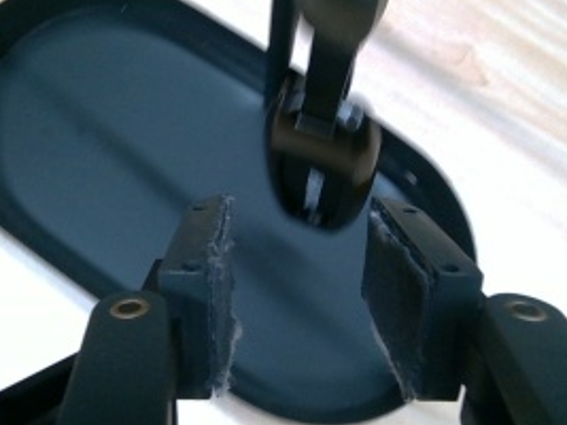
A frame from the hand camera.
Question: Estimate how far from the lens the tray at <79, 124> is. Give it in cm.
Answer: approx. 25.9 centimetres

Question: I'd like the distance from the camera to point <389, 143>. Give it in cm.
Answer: approx. 25.5 centimetres

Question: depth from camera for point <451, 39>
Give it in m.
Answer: approx. 0.293 metres

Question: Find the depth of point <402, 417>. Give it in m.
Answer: approx. 0.245 metres

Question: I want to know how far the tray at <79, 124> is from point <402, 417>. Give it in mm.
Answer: approx. 240 millimetres

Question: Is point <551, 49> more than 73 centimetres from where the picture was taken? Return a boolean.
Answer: false

